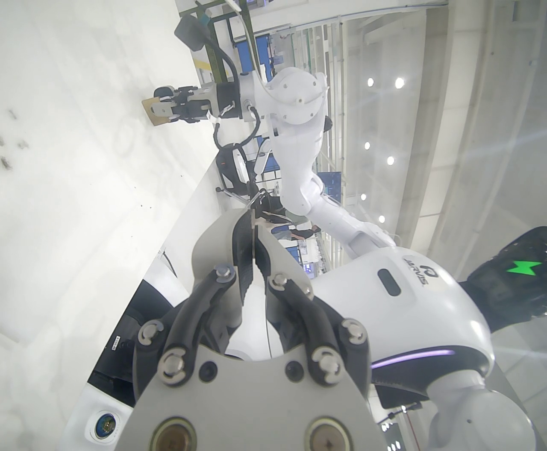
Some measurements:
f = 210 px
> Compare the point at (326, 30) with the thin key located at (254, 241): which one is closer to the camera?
thin key located at (254, 241)
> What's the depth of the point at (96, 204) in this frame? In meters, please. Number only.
0.232
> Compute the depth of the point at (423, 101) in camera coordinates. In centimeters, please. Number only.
362.7
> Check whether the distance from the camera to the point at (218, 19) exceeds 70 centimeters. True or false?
true
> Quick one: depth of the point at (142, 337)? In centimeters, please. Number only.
7.1
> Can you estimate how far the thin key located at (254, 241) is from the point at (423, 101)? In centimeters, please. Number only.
527.1
